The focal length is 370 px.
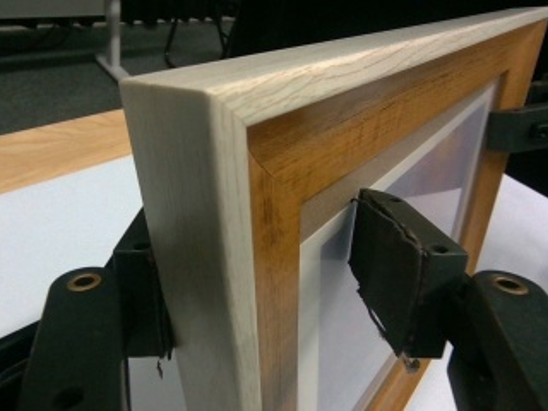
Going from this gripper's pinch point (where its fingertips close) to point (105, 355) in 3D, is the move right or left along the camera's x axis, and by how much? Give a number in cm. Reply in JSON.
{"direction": "left", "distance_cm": 2.3}

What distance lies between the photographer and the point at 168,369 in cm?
20.2

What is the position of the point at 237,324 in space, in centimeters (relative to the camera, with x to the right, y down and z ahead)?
(-0.7, 2.2, 6.7)

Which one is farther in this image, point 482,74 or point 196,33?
point 196,33

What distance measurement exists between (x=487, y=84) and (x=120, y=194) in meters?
0.253

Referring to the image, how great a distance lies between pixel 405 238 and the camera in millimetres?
83

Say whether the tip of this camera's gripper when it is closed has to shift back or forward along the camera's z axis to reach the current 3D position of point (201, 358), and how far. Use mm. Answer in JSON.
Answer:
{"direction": "back", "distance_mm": 35}

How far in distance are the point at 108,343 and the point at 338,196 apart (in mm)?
62

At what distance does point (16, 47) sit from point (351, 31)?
148.7 cm

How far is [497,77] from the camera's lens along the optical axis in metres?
0.209

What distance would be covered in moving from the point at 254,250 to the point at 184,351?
3.3 centimetres

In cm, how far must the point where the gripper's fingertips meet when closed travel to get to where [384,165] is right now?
4.1

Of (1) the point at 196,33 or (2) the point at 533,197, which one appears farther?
(1) the point at 196,33

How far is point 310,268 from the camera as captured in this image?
0.304 feet

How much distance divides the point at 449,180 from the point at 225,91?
0.179 m

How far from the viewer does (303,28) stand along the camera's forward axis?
1.304m

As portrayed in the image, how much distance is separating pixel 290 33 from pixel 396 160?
1.364 metres

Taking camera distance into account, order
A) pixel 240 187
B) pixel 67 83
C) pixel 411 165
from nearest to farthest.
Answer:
pixel 240 187 → pixel 411 165 → pixel 67 83

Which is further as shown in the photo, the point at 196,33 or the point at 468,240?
the point at 196,33

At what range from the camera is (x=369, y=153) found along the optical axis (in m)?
0.102

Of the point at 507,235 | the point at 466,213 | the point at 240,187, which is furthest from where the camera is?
the point at 507,235

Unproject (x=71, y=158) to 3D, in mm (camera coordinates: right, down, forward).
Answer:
(-188, -44, 326)

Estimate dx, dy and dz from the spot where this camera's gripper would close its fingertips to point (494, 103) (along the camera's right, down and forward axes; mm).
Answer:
(122, -64, 103)

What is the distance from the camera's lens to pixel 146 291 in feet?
0.251

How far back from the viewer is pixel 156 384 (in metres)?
0.195

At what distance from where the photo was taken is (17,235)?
0.234 m

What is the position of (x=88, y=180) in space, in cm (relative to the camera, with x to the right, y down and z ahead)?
(-15.2, -2.0, 29.0)
